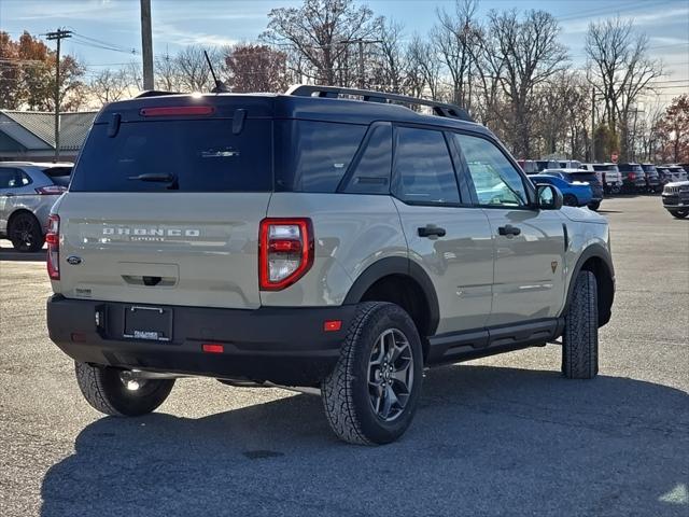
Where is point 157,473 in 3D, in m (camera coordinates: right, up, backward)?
(-0.96, -1.11, -5.20)

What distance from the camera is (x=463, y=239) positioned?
638 cm

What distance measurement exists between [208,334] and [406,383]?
1282 mm

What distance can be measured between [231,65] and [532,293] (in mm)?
60805

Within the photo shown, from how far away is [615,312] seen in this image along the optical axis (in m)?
11.3

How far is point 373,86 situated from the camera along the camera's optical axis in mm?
60344

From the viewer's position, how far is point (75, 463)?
5.38m

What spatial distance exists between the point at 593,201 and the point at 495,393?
32.1 m

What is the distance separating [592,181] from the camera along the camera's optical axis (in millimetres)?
39500

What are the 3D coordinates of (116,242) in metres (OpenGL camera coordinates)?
(-1.28, 0.09, -5.66)

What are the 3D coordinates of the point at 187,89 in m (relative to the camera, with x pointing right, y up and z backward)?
(-12.23, 13.16, -78.81)

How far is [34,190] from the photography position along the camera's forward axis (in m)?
19.2

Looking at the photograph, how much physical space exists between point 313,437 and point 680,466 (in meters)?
2.06

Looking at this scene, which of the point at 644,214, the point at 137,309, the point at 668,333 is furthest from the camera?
the point at 644,214

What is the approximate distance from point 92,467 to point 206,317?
0.99 metres

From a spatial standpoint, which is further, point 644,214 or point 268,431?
point 644,214

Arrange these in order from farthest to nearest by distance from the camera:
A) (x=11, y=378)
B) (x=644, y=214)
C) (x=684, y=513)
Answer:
(x=644, y=214) → (x=11, y=378) → (x=684, y=513)

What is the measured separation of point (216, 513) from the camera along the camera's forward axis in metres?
4.57

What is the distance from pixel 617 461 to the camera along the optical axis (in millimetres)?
5453

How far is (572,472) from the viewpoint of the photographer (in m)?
5.25

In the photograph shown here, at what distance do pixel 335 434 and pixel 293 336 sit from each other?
3.18ft

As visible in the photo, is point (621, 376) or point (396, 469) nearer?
point (396, 469)

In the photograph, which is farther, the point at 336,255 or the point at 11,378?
the point at 11,378
